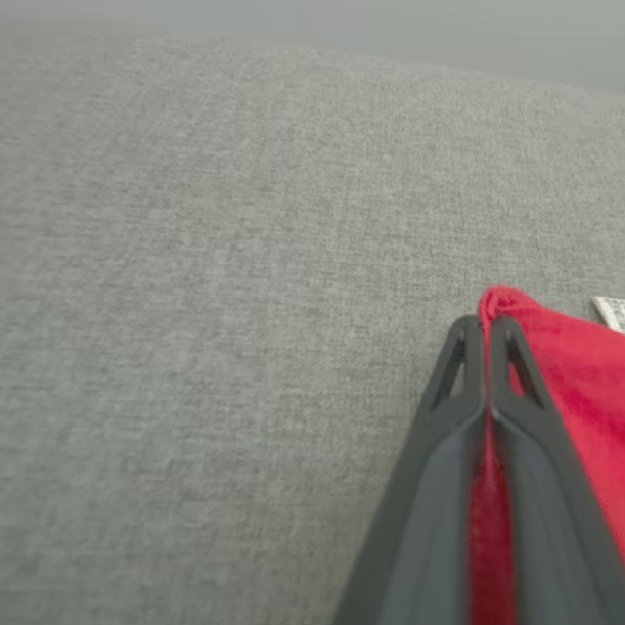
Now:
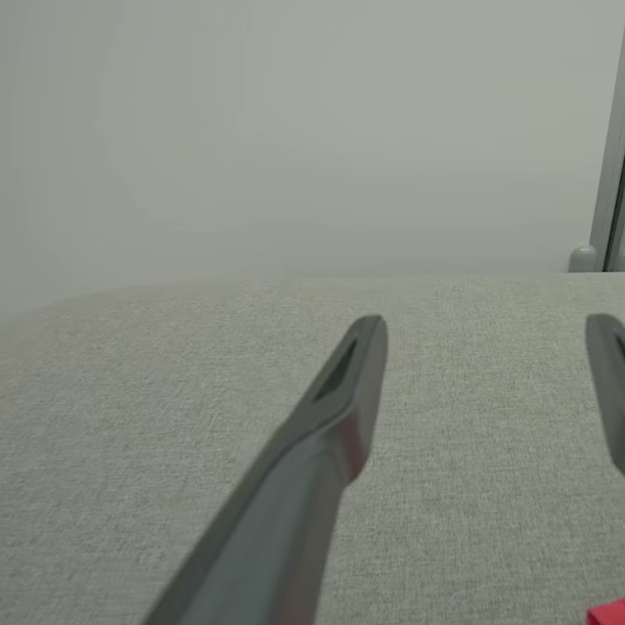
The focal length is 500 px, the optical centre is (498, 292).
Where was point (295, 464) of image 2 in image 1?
on the gripper
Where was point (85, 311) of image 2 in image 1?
out of view
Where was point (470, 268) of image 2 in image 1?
[498, 63]
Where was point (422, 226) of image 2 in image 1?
out of view
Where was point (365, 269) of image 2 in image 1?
[350, 38]
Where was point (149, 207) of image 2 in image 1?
out of view
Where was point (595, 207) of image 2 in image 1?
out of view
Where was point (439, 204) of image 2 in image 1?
out of view
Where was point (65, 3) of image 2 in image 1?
out of view
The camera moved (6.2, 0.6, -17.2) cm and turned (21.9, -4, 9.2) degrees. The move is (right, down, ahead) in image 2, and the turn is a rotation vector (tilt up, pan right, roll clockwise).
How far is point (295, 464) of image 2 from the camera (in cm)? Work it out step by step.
Match in image 1: it moves with the camera, so can't triangulate
Depth ~ 6.9 cm
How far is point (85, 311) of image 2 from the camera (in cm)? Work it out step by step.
Match in image 1: out of view, so can't triangulate
Depth ~ 35.4 cm
